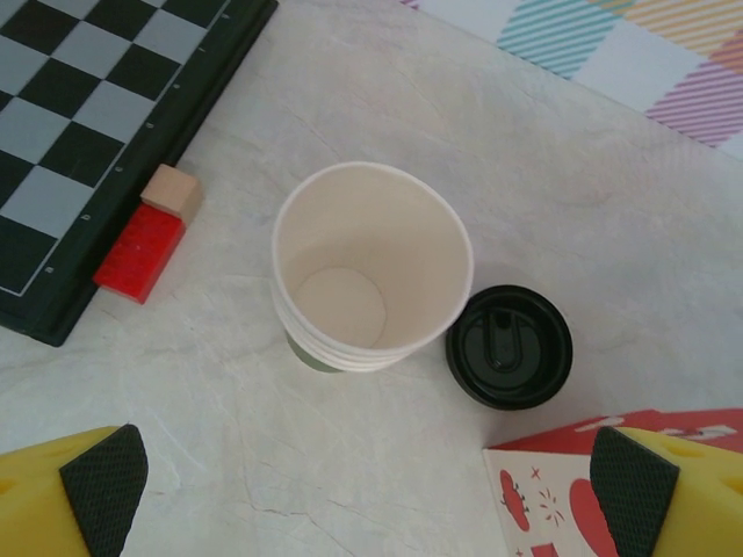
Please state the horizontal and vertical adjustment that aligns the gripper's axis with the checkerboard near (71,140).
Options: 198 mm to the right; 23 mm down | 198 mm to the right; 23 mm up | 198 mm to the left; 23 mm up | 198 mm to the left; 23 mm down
198 mm to the left; 23 mm up
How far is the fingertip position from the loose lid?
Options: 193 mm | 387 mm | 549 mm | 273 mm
273 mm
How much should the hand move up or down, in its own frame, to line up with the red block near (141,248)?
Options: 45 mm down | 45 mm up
45 mm down
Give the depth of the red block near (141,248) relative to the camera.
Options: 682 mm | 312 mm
312 mm
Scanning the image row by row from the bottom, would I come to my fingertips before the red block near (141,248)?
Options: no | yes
yes
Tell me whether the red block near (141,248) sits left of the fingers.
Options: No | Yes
Yes
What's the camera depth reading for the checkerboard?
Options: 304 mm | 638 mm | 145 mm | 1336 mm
304 mm
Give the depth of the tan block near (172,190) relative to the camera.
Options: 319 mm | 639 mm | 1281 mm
319 mm
